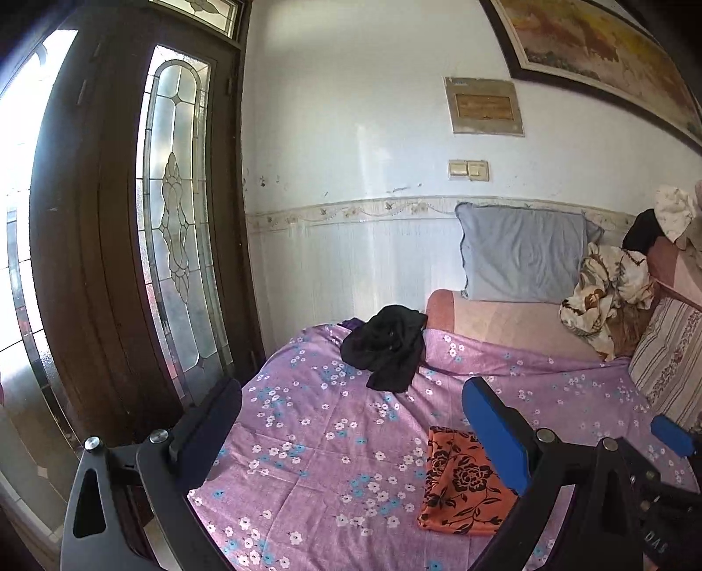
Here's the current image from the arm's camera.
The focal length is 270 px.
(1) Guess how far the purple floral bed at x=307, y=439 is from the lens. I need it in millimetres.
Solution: 566
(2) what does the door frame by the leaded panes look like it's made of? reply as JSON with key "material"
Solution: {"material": "wood"}
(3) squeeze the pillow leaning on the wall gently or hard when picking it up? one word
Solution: Gently
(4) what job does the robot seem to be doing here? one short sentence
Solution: It seems to be folding or tidying clothes on a bed.
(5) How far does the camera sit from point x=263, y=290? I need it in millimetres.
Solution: 1369
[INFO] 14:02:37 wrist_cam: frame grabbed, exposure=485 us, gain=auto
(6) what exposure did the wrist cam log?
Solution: 485 us
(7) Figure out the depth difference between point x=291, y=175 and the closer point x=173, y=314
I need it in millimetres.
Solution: 316
